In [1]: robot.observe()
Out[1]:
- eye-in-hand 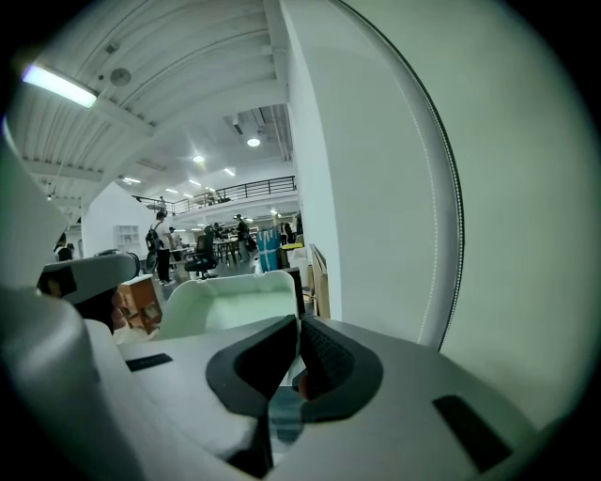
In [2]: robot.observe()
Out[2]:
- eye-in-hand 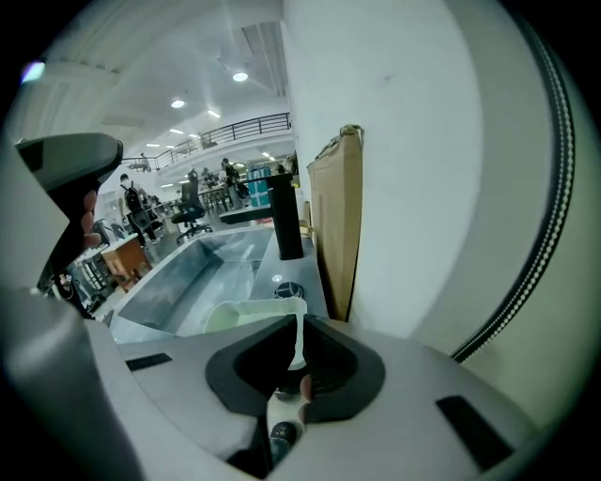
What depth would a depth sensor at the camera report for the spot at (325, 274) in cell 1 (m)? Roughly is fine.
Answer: 0.28
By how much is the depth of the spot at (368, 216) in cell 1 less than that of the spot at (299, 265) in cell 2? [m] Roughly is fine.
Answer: 0.12
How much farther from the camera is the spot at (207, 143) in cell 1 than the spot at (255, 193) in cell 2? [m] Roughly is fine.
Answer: 2.09
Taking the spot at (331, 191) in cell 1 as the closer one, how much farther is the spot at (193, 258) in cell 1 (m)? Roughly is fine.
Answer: 2.09
